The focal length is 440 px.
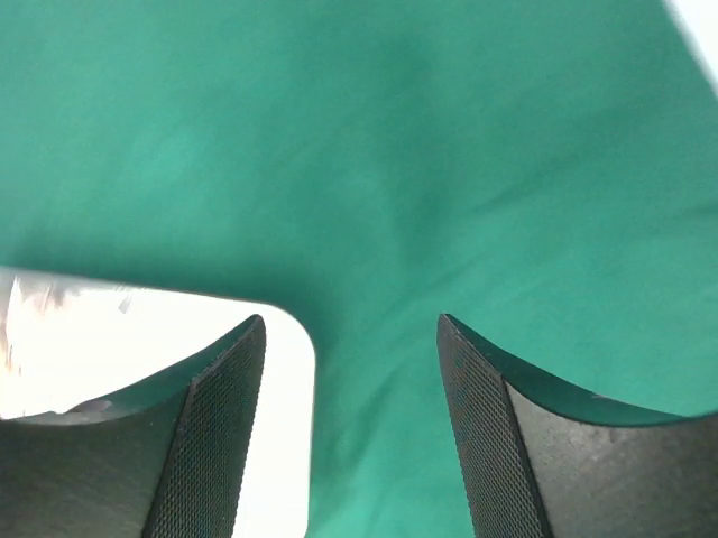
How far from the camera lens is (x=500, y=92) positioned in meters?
0.214

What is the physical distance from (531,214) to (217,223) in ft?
0.584

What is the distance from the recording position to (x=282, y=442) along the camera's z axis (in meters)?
0.286

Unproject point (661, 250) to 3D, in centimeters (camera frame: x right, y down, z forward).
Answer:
(15.5, -0.8, 21.6)

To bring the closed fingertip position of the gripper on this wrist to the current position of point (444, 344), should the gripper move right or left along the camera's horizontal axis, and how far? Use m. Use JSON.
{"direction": "right", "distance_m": 0.031}

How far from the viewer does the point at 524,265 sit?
9.10 inches

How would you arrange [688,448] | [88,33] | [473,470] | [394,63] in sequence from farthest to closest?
[88,33] > [394,63] > [473,470] > [688,448]

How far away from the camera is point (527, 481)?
7.4cm

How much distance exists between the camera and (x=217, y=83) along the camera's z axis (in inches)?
9.53

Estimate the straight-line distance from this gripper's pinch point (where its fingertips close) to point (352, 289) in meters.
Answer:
0.105

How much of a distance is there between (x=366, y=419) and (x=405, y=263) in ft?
0.339

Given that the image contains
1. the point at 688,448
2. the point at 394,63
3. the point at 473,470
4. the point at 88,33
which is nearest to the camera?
the point at 688,448

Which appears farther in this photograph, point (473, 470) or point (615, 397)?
point (615, 397)

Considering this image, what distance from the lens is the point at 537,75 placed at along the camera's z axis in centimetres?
20.9

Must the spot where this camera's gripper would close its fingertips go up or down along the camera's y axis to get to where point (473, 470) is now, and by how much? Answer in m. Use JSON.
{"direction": "down", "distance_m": 0.031}

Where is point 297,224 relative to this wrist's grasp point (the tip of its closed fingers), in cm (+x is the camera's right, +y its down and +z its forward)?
(-3.1, -4.5, 10.2)

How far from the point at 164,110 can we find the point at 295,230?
10.4 cm

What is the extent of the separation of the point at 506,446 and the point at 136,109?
266 mm

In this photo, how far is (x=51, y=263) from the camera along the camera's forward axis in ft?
0.958

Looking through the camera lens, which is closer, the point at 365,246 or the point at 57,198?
the point at 365,246

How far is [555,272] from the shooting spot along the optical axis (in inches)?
9.00

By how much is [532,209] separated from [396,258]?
76mm

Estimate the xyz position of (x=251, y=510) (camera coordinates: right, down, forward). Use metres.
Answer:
(-0.072, 0.172, 0.305)

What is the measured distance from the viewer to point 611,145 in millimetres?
210

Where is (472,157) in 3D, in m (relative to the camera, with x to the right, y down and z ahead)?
(0.061, -0.057, 0.224)

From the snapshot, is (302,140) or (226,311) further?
(226,311)

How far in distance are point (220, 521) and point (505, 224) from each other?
0.616ft
